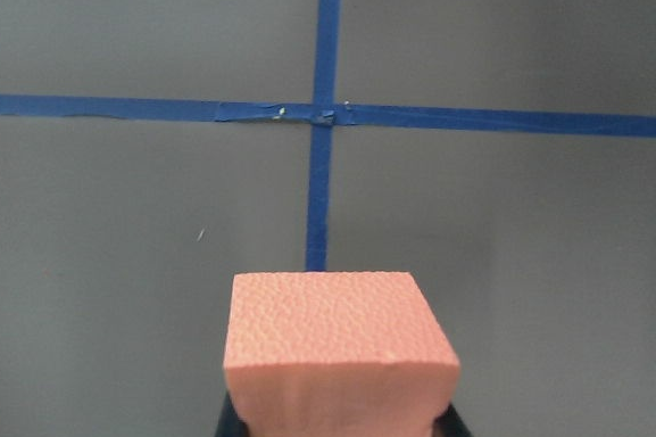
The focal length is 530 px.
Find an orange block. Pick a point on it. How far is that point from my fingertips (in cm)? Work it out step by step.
Where the fingertips would meet: at (333, 416), depth ≈ 16.0 cm
Orange block: at (341, 363), depth ≈ 13.6 cm
Ahead = object depth − fingertip depth = 13.6 − 16.0 = -2.4 cm
Right of the fingertips ≈ 0.0 cm
Down from the fingertips ≈ -2.2 cm
Total distance = √(ahead² + right² + down²) = √((-2.4)² + 0.0² + (-2.2)²) = 3.3 cm
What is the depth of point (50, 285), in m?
0.254
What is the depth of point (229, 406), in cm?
14.3
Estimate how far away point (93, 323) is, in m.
0.254
